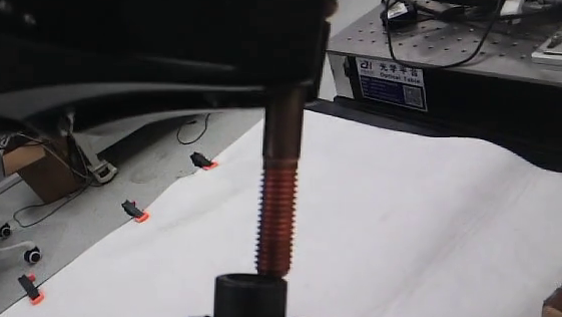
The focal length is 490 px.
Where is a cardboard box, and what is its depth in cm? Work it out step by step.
Location: (48, 176)
Edges: (26, 141), (56, 200)
Apparent span = √((56 - 26)² + (200 - 141)²) = 66 px
Real span ≈ 32.2 cm
Depth = focal length · real span / apparent span = 490 · 32.2 / 66 = 239.1 cm
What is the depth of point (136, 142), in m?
2.726
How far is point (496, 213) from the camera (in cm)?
48.4
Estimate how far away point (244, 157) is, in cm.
72.3
